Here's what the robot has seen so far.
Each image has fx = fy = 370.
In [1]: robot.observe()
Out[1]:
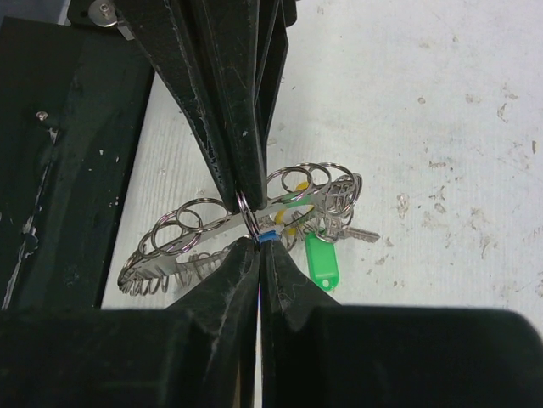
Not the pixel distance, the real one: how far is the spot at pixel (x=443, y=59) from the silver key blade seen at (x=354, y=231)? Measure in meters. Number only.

0.191

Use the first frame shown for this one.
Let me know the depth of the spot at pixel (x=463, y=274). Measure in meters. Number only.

0.301

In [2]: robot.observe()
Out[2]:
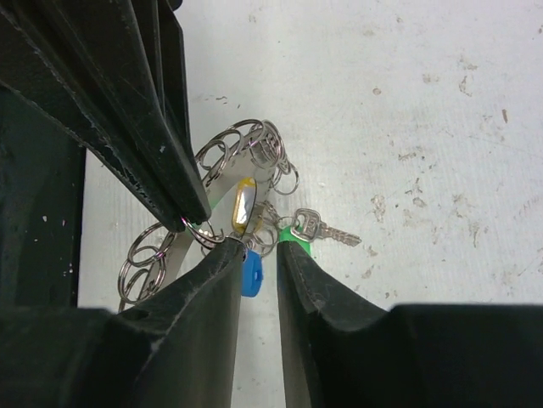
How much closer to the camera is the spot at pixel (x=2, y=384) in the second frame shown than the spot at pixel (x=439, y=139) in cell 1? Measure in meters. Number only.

0.298

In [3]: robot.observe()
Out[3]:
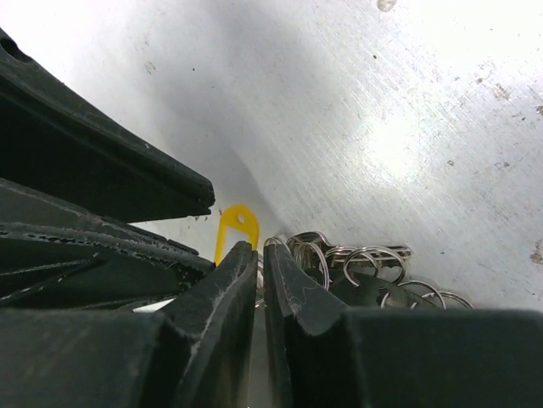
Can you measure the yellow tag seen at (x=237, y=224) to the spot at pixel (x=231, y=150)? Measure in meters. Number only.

0.037

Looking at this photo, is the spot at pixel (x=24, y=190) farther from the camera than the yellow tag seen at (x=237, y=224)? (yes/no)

no

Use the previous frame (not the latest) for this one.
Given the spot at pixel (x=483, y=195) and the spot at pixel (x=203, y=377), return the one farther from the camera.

spot at pixel (x=483, y=195)

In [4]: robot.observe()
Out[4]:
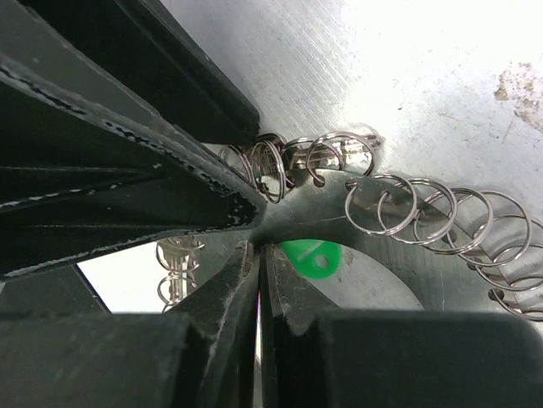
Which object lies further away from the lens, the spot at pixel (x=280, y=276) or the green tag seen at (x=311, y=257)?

green tag seen at (x=311, y=257)

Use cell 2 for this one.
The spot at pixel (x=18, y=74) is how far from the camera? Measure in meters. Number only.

0.087

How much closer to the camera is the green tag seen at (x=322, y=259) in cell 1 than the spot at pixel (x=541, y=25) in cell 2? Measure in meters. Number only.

0.046

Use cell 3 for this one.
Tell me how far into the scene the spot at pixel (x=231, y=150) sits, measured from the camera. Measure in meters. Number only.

0.175

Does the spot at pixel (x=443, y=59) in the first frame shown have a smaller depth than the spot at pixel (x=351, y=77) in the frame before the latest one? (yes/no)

no

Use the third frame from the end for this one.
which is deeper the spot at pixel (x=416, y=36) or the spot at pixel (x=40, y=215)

spot at pixel (x=416, y=36)

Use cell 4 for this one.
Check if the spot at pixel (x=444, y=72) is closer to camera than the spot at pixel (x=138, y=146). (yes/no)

no

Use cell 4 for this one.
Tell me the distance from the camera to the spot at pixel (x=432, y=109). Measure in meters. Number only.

0.112

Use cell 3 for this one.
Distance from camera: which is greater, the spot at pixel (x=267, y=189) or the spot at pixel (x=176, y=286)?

spot at pixel (x=267, y=189)

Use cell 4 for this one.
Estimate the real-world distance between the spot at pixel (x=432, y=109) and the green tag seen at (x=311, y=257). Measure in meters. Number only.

0.066

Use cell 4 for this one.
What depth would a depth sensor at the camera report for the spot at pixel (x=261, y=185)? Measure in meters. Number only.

0.145

